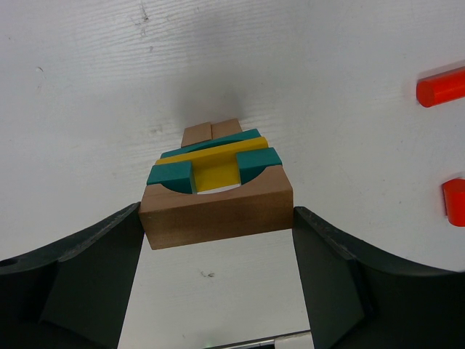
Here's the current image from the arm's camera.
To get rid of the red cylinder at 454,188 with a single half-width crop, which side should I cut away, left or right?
right
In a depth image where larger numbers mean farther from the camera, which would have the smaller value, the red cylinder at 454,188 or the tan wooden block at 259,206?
the tan wooden block
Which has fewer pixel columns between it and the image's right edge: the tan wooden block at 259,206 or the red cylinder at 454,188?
the red cylinder
